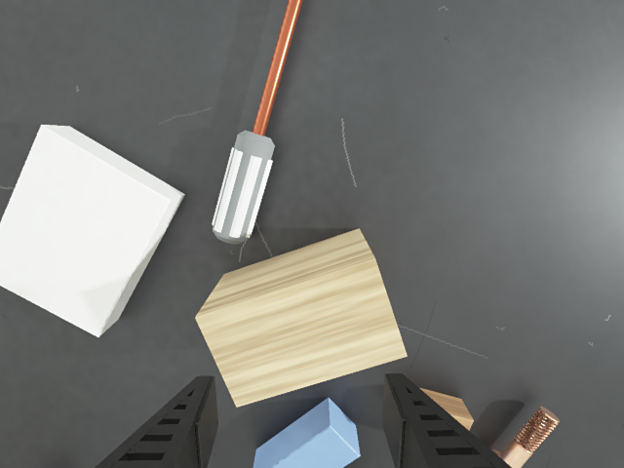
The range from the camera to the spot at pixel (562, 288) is 213 mm.
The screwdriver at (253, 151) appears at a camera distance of 176 mm.
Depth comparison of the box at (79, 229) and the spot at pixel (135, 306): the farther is the spot at pixel (135, 306).
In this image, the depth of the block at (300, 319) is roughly 159 mm.
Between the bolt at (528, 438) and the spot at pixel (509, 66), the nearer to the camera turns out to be the spot at pixel (509, 66).
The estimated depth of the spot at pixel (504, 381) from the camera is 228 mm.
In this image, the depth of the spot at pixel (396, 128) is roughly 192 mm.
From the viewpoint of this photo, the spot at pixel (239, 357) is 164 mm away.
